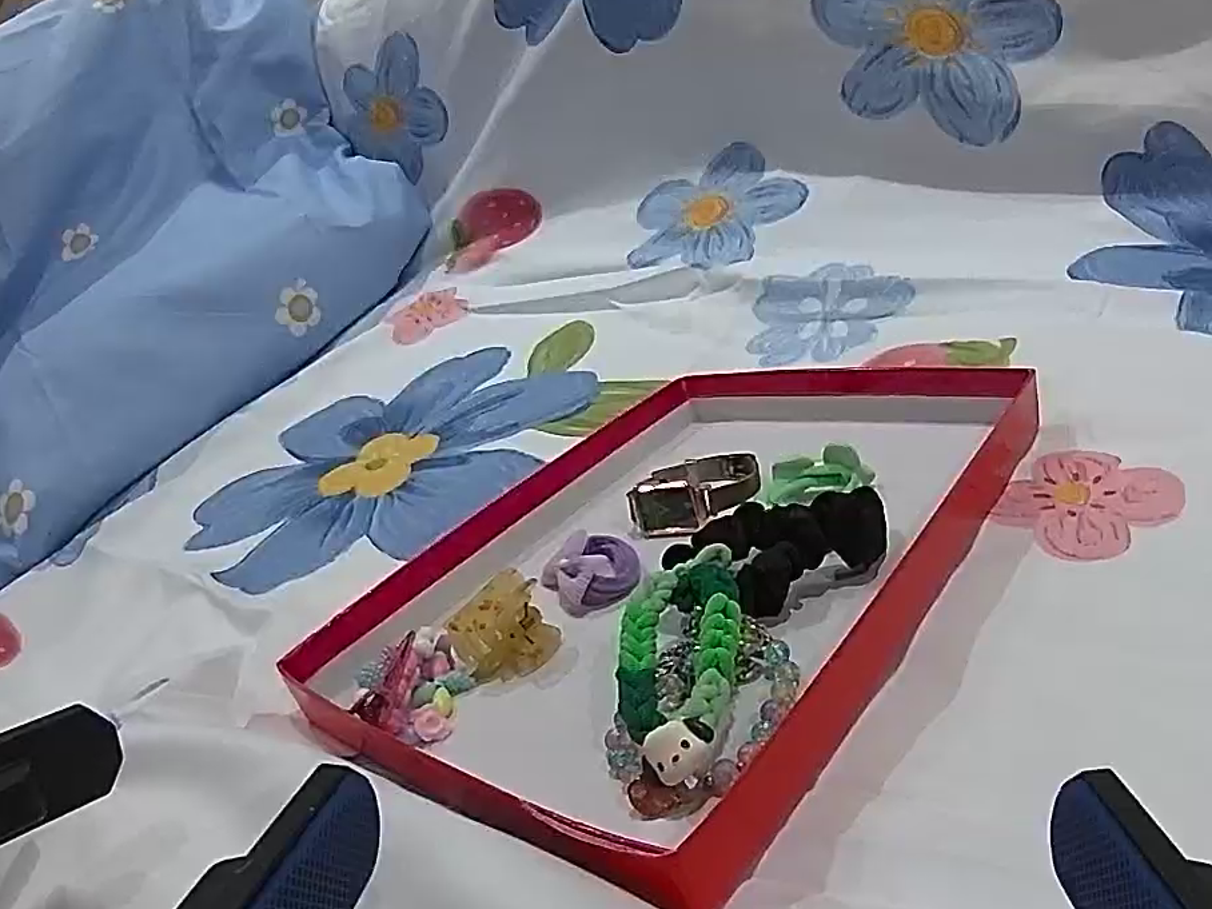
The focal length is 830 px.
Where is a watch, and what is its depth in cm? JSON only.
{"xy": [686, 489], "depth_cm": 36.0}
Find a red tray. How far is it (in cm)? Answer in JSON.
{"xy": [885, 621], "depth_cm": 24.3}
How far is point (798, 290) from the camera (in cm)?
54.4
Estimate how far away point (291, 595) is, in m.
0.375
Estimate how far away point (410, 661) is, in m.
0.296
